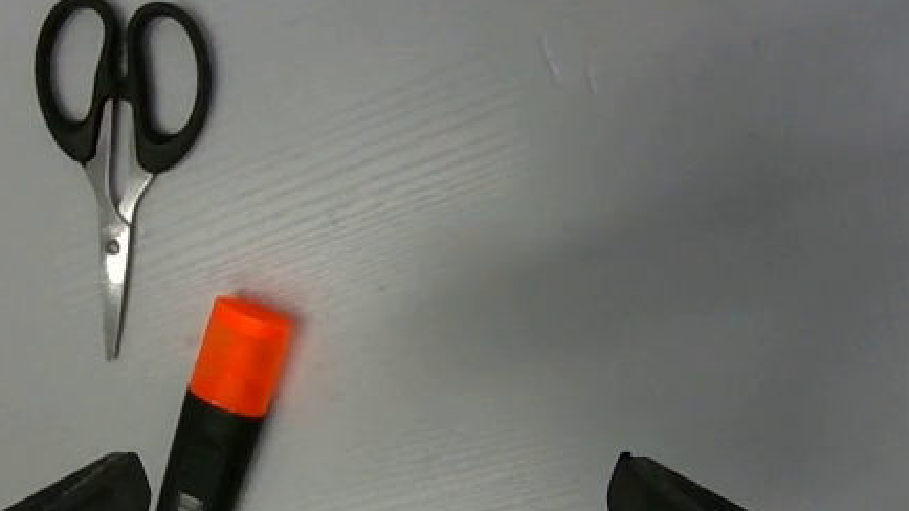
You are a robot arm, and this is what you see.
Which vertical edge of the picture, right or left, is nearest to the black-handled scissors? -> Left
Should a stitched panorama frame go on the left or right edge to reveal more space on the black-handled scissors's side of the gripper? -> Left
